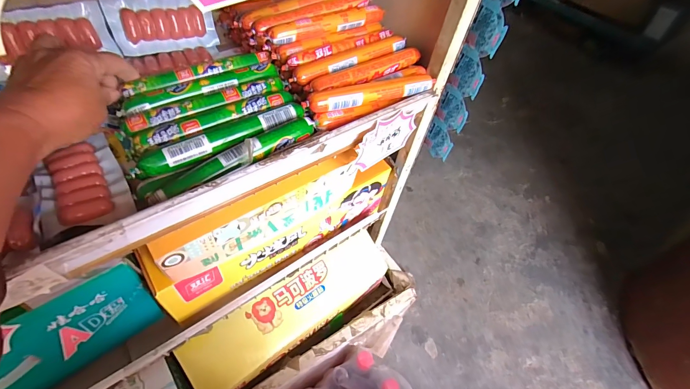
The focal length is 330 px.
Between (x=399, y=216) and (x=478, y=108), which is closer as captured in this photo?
(x=399, y=216)

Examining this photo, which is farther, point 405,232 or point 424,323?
point 405,232

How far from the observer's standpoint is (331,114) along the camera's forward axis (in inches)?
13.44

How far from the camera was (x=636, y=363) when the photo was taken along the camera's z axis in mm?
925

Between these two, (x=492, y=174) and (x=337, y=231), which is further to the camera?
(x=492, y=174)

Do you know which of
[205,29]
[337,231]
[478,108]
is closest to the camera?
[205,29]

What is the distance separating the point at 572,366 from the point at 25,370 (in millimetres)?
1129

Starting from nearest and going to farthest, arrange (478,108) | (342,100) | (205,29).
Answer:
(342,100)
(205,29)
(478,108)

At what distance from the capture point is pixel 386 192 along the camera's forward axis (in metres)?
0.553

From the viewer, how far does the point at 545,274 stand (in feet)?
3.441

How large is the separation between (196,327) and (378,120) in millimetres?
343

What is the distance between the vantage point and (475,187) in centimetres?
122.6

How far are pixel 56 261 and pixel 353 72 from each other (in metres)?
0.306

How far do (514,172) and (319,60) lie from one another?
44.60 inches

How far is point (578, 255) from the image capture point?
1107 millimetres

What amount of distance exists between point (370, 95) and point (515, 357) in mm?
878

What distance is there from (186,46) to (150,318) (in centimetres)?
36.4

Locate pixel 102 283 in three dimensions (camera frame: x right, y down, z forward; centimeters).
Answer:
(-25.5, 9.4, 35.0)

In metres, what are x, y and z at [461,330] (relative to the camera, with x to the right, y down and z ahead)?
(0.318, 0.370, 0.909)

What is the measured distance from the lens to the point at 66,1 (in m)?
0.364

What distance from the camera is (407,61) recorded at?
398 mm

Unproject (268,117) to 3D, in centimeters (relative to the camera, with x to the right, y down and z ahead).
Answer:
(-7.5, -7.5, 32.5)

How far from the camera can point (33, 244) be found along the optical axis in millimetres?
237
